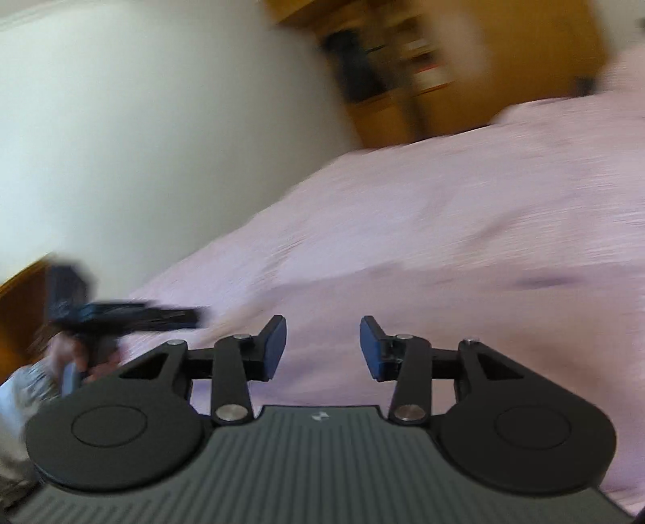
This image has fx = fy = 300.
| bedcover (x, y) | (x=484, y=194) |
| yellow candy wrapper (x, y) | Not in view. |
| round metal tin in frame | Nope. |
